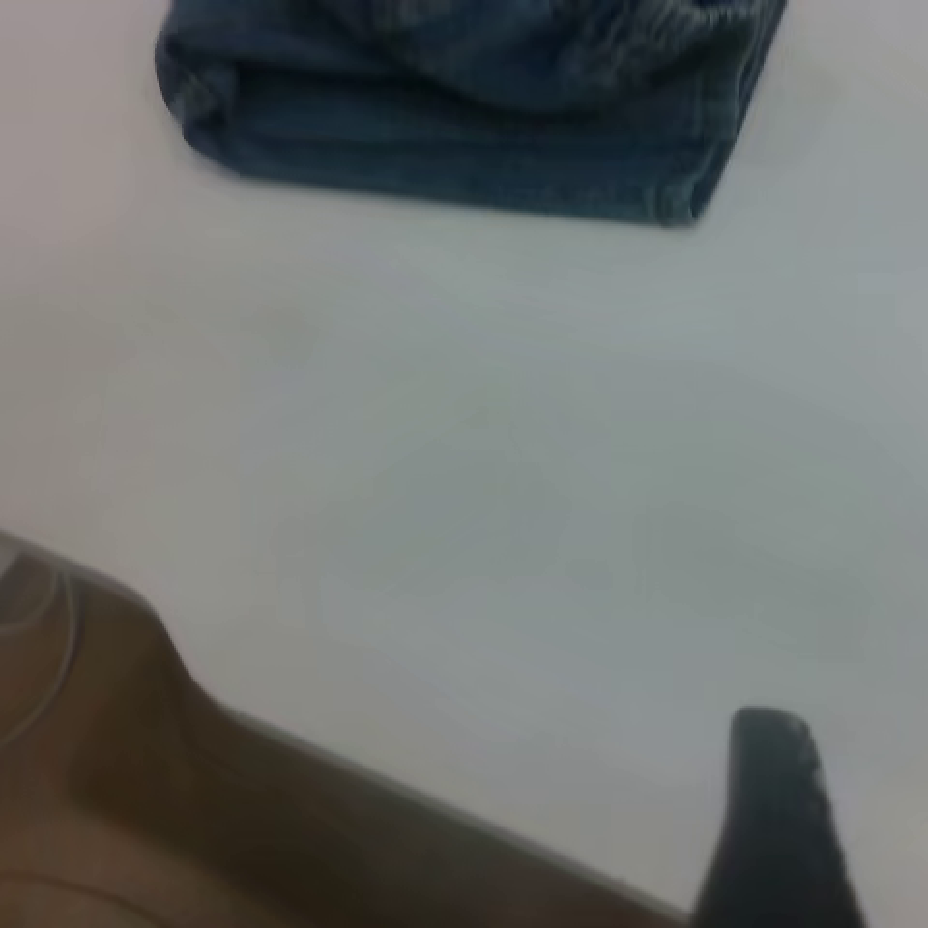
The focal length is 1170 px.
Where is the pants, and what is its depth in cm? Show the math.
Position in the image: (478, 107)
Endpoints: (171, 114), (747, 114)
Span in pixels = 747 − 171 = 576 px
Physical span ≈ 26.3 cm
Distance = focal length × physical span / span in pixels = 1170 × 26.3 / 576 = 53.4 cm
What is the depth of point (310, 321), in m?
0.501
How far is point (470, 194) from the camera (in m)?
0.532
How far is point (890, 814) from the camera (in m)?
0.397
